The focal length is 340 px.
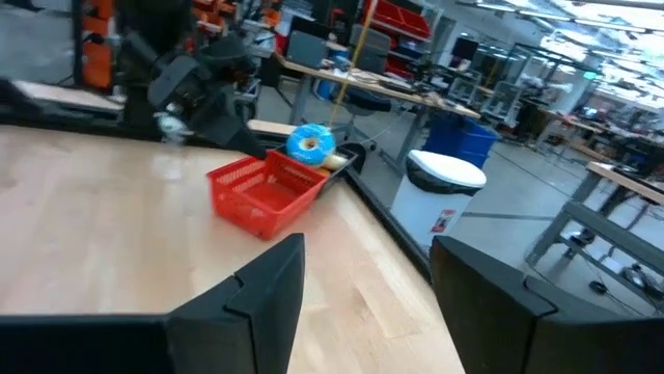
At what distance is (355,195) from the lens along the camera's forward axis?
628mm

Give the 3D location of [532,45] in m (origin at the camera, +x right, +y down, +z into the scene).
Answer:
(2.815, -2.030, 4.714)

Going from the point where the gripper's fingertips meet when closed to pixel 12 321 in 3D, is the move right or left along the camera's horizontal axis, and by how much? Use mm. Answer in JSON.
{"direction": "left", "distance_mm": 44}

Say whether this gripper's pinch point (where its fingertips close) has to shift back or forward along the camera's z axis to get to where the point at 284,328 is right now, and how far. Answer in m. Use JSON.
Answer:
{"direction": "back", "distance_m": 0.028}

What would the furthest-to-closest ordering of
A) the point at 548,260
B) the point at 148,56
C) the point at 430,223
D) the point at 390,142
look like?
1. the point at 390,142
2. the point at 548,260
3. the point at 430,223
4. the point at 148,56

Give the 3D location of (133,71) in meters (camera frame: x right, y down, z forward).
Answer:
(-0.240, -0.139, 0.395)

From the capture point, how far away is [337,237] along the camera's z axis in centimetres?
49.6

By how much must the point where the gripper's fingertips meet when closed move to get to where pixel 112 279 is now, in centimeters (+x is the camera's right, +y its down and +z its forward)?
(-22.1, 6.8, 20.6)

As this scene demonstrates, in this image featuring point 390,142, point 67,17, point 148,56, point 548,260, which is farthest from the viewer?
point 390,142

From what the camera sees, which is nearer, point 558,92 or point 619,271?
point 619,271

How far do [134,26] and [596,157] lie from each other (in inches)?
234.26

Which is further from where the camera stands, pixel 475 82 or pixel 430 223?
pixel 475 82

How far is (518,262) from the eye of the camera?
2436mm

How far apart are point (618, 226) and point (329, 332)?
8.333 feet

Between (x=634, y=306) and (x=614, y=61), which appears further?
(x=614, y=61)

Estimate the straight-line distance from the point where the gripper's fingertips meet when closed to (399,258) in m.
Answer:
0.406

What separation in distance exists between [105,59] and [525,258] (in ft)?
11.023

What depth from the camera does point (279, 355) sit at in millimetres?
77

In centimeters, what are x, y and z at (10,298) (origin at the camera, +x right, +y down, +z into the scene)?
(-26.4, 9.0, 27.1)

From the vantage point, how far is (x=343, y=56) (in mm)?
2859

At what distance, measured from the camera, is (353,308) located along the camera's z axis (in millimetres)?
382

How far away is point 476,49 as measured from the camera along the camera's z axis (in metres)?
4.647

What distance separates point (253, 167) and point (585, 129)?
5757 mm

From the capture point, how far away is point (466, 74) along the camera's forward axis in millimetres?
4774

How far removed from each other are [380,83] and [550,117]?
369.6 cm

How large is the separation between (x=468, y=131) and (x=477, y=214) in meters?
0.740

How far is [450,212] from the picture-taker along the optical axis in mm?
1839
